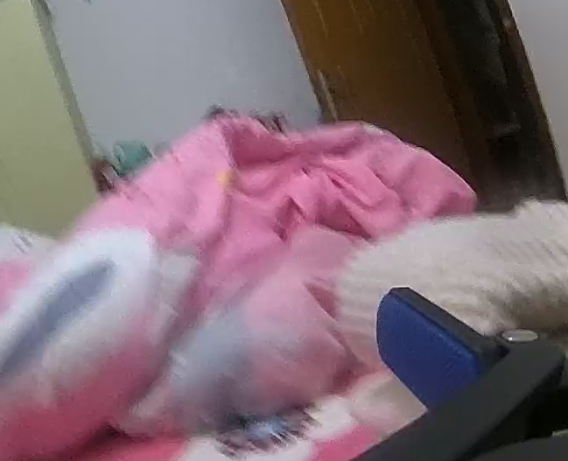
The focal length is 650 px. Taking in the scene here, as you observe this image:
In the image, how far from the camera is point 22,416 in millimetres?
728

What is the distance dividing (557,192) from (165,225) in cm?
192.2

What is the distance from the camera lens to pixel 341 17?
281.7 cm

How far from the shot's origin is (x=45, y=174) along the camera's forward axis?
2.52 metres

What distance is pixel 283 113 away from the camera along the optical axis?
9.793 ft

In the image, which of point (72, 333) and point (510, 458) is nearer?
point (510, 458)

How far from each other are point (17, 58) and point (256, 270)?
1893 millimetres

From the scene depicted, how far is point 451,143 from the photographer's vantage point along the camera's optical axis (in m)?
3.04

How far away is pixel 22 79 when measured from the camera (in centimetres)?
242.5

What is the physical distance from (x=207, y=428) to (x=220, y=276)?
0.814 feet

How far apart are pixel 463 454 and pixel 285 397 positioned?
0.72 meters

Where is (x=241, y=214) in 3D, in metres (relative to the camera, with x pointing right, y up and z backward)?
(-0.068, 0.026, -1.066)

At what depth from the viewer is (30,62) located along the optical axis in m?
2.42

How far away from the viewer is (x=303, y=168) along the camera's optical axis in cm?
125.2

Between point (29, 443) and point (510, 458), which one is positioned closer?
point (510, 458)

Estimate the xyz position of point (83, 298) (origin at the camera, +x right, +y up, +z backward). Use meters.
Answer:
(-0.256, -0.091, -0.820)

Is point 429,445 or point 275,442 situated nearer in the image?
point 429,445

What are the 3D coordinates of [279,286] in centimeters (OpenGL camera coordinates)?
(-0.5, -7.5, -88.0)

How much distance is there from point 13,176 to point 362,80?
61.04 inches

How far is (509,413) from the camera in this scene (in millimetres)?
77

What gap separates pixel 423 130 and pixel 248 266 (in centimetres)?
215.3
